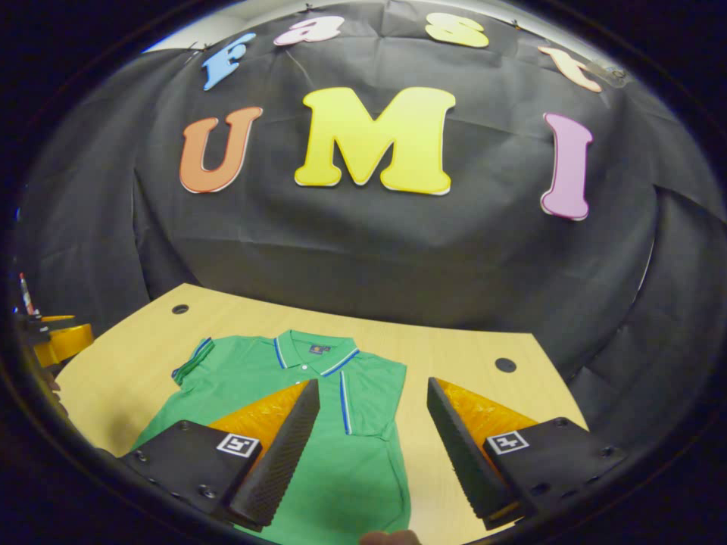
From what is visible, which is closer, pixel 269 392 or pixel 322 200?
pixel 269 392

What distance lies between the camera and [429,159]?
0.436 m

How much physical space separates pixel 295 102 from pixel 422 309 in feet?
2.234

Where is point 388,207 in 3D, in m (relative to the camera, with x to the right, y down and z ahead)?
(0.052, -0.158, 0.495)

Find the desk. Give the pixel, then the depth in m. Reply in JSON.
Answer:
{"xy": [466, 344], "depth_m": 0.513}

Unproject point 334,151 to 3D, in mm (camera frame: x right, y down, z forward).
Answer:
(-66, -307, 472)

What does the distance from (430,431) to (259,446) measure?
33.5 cm

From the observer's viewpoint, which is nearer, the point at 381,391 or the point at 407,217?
the point at 381,391

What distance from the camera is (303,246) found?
1.874 ft

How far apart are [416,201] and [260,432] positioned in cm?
49.7

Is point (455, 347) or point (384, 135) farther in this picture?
point (455, 347)

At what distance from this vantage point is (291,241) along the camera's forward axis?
571mm

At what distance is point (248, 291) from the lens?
0.663 metres

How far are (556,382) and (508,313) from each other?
24.8 centimetres

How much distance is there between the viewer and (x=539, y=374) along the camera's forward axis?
0.383 metres

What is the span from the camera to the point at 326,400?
1.143ft

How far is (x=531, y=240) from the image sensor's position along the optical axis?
1.453 ft

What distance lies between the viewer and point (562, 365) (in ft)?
1.776
